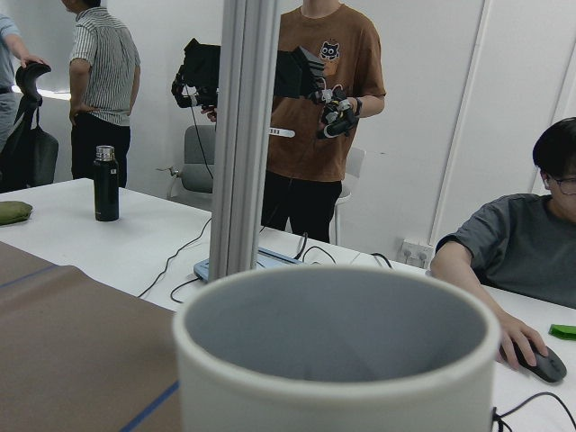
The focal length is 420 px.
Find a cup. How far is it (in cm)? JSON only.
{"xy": [319, 348], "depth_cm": 15.3}
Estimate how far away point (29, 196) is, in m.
1.438
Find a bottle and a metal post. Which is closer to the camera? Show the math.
Bottle: at (104, 164), depth ≈ 123.0 cm
Metal post: at (250, 26), depth ≈ 46.9 cm
Comparison: 46.9 < 123.0
Closer: metal post
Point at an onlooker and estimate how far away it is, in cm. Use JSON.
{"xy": [104, 60], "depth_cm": 211.9}
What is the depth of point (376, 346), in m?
0.148
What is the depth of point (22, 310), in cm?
64.0
